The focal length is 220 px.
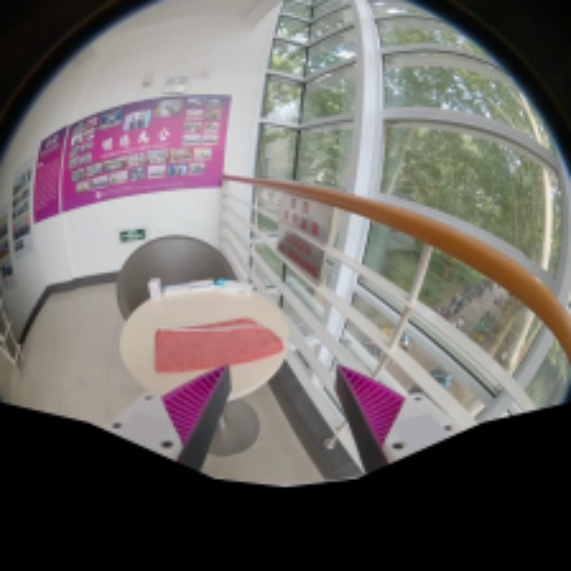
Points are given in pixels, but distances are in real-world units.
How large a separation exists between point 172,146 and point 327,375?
2547 mm

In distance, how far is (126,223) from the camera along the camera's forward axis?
6.640 ft

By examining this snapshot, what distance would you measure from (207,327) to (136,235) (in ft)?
7.328

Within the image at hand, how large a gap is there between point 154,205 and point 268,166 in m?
1.482

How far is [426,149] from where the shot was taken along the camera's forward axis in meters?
1.094

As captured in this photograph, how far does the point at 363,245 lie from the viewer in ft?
6.452

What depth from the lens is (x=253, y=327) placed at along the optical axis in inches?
27.91

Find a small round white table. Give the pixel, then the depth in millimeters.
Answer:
(184, 319), 716 millimeters

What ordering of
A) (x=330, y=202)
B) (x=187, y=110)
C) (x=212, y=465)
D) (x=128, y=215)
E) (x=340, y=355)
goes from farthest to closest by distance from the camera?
(x=128, y=215)
(x=187, y=110)
(x=212, y=465)
(x=340, y=355)
(x=330, y=202)

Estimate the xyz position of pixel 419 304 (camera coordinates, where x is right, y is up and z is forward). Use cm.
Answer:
(31.5, -4.7, 45.9)

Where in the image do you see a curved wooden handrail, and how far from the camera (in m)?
[383,217], 0.477 m

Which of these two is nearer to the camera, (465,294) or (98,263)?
(465,294)

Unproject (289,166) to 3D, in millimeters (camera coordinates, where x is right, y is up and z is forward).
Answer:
(46, 1550, 2656)

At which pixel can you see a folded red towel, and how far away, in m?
(210, 345), 0.604 m

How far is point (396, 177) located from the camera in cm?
142.1

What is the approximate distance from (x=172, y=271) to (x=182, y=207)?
1.279 metres

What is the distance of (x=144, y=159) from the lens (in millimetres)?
1761

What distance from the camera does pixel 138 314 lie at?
69.8 cm

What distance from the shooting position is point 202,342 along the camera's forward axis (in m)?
0.610

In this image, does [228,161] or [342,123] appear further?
[228,161]
